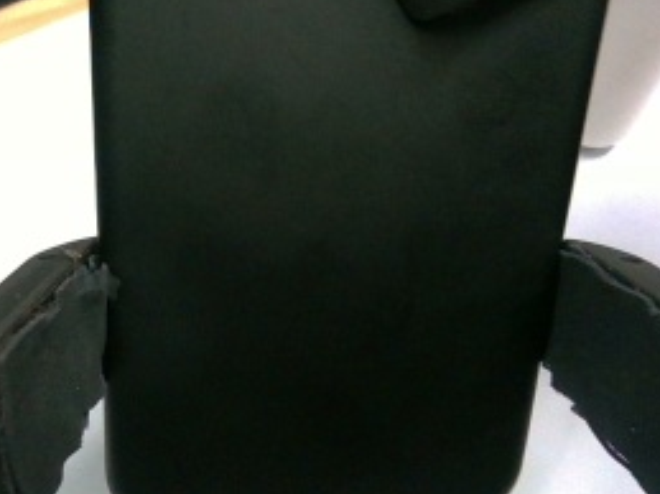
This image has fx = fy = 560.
what is distance of the point near (324, 202) to the camera
Report lengths in centimetres. Roughly is fine. 8 cm
I'm trying to tell which is farther from the camera, the point at (587, 441) or the point at (526, 212). The point at (587, 441)
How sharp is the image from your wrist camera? Somewhat blurry and grainy
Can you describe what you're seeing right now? A large, smooth black object with straight sides and rounded lower corners sits between two dark, worn gripper fingers, with a bright white surface behind it.
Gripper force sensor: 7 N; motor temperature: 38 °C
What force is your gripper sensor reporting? 7 N
the depth at the point at (304, 276), in centimetres? Roughly is fine. 9 cm
From this vantage point, how far off is the point at (230, 54), in centimetres? Roughly is fine. 8 cm
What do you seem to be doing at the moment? Gripping a black object
